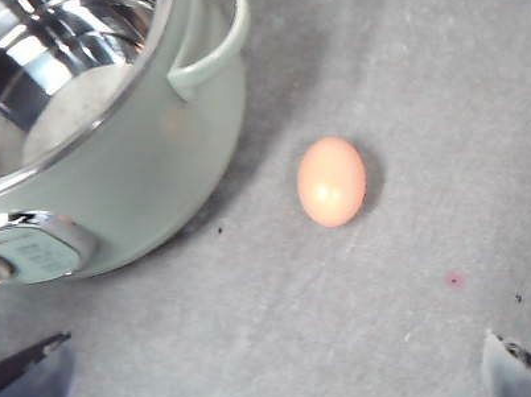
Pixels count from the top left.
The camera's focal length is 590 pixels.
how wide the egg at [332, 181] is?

Roughly 42 mm

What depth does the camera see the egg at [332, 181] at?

Roughly 358 mm

